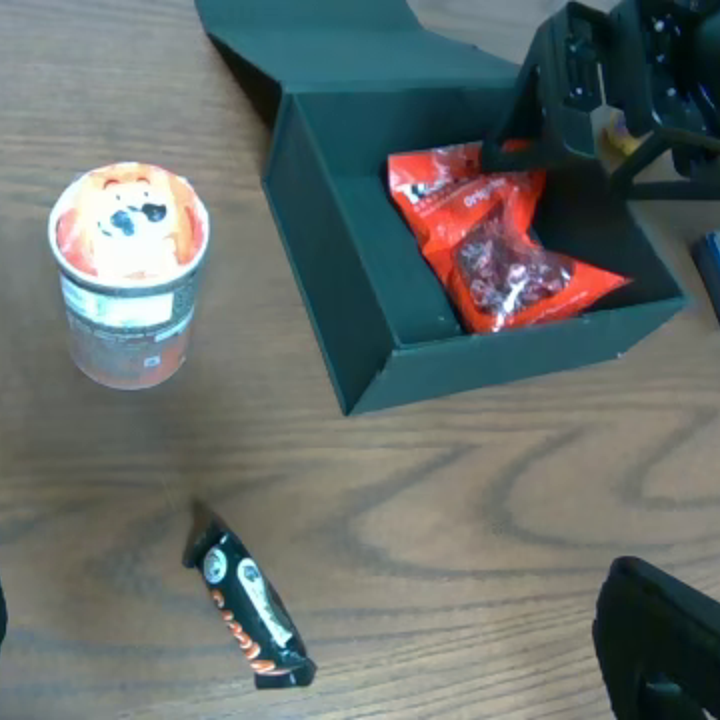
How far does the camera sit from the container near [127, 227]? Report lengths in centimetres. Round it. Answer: 29 centimetres.
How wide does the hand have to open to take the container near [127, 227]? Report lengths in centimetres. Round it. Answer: 6 centimetres.
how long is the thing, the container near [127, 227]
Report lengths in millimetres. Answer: 117 millimetres.
